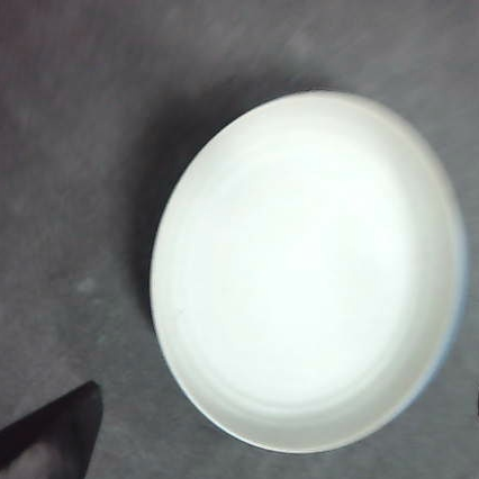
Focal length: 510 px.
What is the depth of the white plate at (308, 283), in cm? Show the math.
Real size ≈ 20.8 cm
Opposite edges: (278, 450), (337, 93)
Apparent size = √((337 - 278)² + (450 - 93)²) = 362 px
Distance from the camera = focal length × real size / apparent size = 510 × 20.8 / 362 = 29.3 cm
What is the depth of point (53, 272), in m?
0.27
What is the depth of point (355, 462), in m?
0.35
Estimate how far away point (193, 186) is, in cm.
27.0
